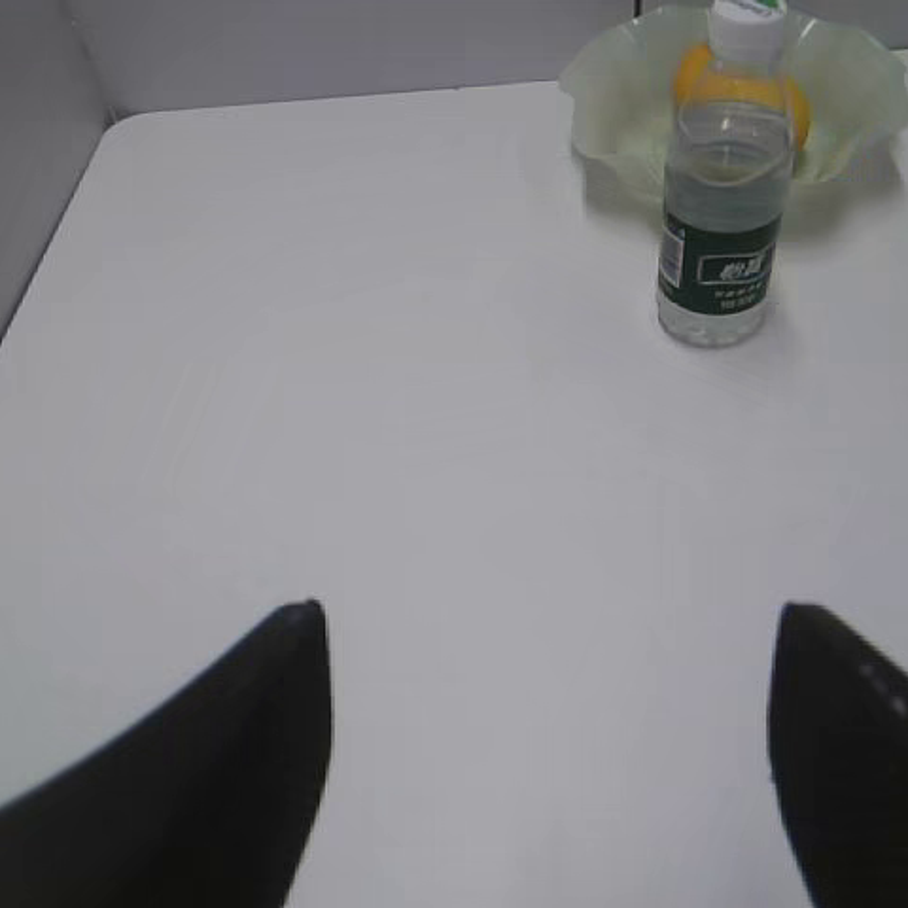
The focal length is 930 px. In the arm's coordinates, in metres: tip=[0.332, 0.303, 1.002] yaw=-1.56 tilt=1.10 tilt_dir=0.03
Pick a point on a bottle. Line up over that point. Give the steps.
Bottle: pixel (725, 192)
Where the gripper would land: below the picture
Offset right in the picture ≈ 0.082 m
Offset up in the picture ≈ 0.306 m
Picture right, in the arm's axes = (cos(yaw), sin(yaw)) = (cos(-1.56), sin(-1.56)) = (0.011, -1.000)
Picture up, in the arm's axes = (-sin(yaw), cos(yaw)) = (1.000, 0.011)
Move = offset right × picture right + offset up × picture up = 0.082 × (0.011, -1.000) + 0.306 × (1.000, 0.011) = (0.307, -0.079) m
New position = tip + move = (0.332, 0.303) + (0.307, -0.079) = (0.639, 0.224) m
Length of the move = √(0.307² + (-0.079)²) = 0.317 m
Lined up before moving (within 0.02 m)? 0.317 ≥ 0.02, so no
